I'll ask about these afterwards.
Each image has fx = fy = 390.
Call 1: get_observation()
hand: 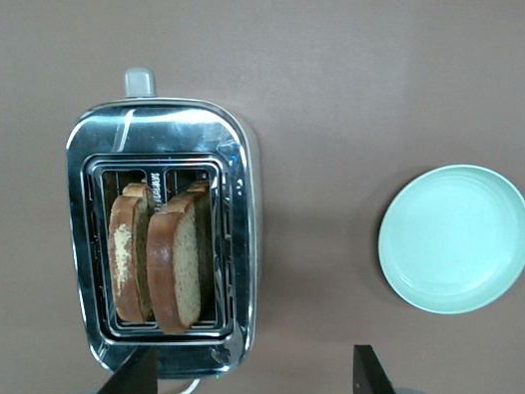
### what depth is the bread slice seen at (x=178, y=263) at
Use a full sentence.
Seen from the camera, the bread slice seen at (x=178, y=263) lies at a depth of 0.291 m.

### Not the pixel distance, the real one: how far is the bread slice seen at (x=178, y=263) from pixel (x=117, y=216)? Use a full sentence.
As the crow flies, the bread slice seen at (x=178, y=263) to pixel (x=117, y=216) is 0.056 m.

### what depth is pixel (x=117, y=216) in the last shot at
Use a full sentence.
Pixel (x=117, y=216) in the last shot is at a depth of 0.282 m.

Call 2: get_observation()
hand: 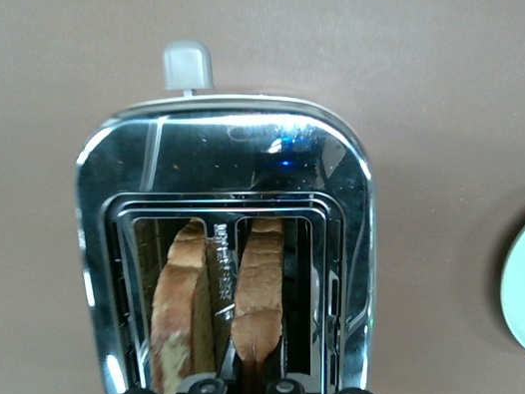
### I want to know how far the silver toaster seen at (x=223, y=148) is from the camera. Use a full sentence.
From the viewpoint of this photo, the silver toaster seen at (x=223, y=148) is 0.177 m away.

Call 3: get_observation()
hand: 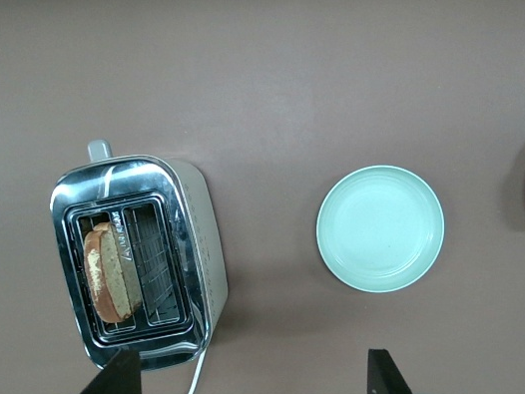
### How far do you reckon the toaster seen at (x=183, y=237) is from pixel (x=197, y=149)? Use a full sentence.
From the toaster seen at (x=183, y=237) to pixel (x=197, y=149) it is 0.211 m.

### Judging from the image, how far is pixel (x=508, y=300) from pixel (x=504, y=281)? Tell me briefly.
Between pixel (x=508, y=300) and pixel (x=504, y=281), the distance is 0.033 m.

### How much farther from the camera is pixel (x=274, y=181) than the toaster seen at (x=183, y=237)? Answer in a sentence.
The distance from the camera to pixel (x=274, y=181) minus the distance to the toaster seen at (x=183, y=237) comes out to 0.172 m.

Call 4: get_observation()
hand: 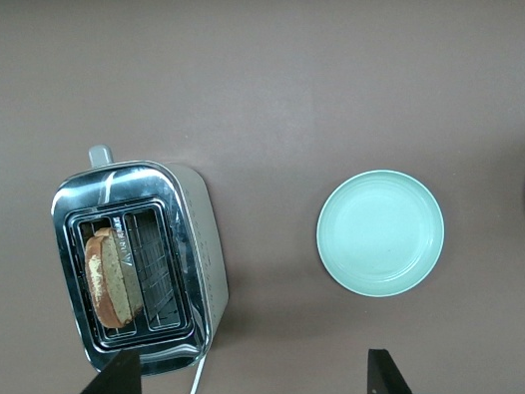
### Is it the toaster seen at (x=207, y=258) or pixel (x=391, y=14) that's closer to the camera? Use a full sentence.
Between pixel (x=391, y=14) and the toaster seen at (x=207, y=258), the nearer to the camera turns out to be the toaster seen at (x=207, y=258).

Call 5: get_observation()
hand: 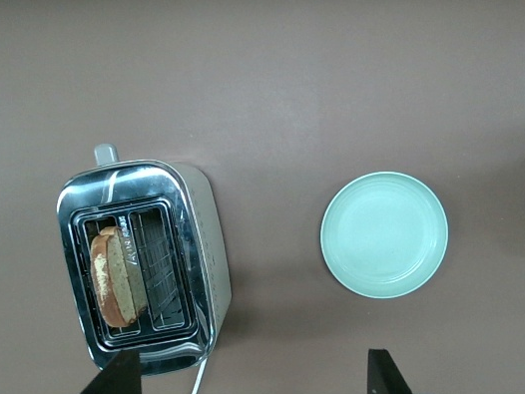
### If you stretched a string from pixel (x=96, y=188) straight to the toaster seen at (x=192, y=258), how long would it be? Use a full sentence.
The segment joining pixel (x=96, y=188) and the toaster seen at (x=192, y=258) has a length of 0.131 m.

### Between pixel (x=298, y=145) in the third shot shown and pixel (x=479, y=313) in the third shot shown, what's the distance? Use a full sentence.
The distance of pixel (x=298, y=145) in the third shot shown from pixel (x=479, y=313) in the third shot shown is about 0.406 m.

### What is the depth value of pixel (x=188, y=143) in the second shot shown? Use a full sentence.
Pixel (x=188, y=143) in the second shot shown lies at roughly 0.179 m from the camera.

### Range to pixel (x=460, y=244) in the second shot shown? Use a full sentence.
The distance between the lens and pixel (x=460, y=244) in the second shot shown is 0.365 m.

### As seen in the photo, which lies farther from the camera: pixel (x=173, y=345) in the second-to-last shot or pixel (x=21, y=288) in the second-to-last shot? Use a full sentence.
Ranking pixel (x=173, y=345) in the second-to-last shot and pixel (x=21, y=288) in the second-to-last shot by depth, the farther comes out as pixel (x=21, y=288) in the second-to-last shot.

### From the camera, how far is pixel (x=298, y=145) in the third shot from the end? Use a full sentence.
The camera depth at pixel (x=298, y=145) in the third shot from the end is 0.604 m.

